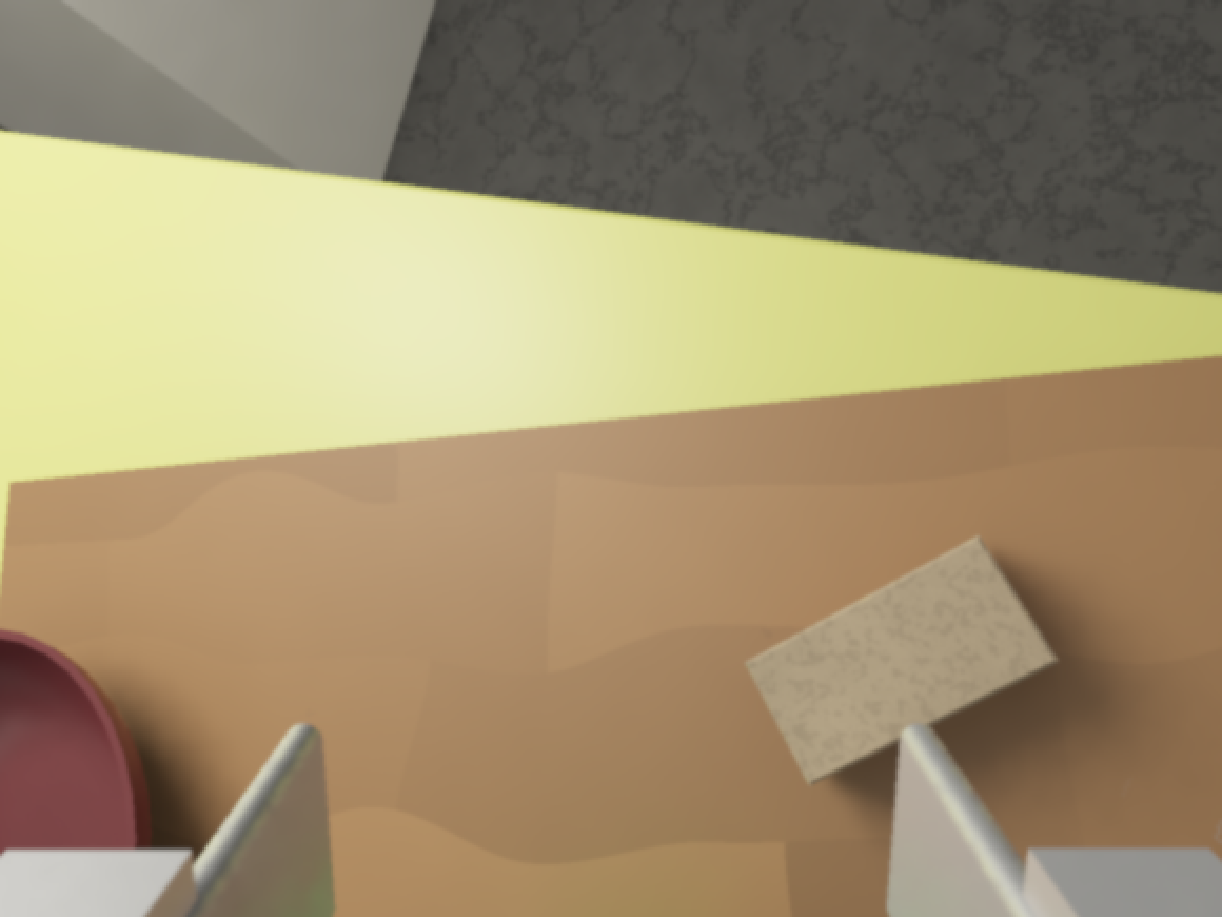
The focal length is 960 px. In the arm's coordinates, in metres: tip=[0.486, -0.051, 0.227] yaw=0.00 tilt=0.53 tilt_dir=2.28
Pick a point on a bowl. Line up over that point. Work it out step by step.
Bowl: at (36, 757)
Going straight down, the gripper lands at: (816, 730)
Gap right in the image ≈ -0.277 m
Gap up in the image ≈ -0.017 m
Image right, in the arm's axes = (cos(yaw), sin(yaw)) = (cos(0.00), sin(0.00)) = (1.000, 0.000)
Image up, in the arm's axes = (-sin(yaw), cos(yaw)) = (0.000, 1.000)
Move = gap right × image right + gap up × image up = -0.277 × (1.000, 0.000) + (-0.017) × (0.000, 1.000) = (-0.277, -0.017) m
New position = tip + move = (0.486, -0.051) + (-0.277, -0.017) = (0.209, -0.068) m
Length of the move = √((-0.277)² + (-0.017)²) = 0.278 m
Lined up before moving (within 0.02 m)? 0.278 ≥ 0.02, so no
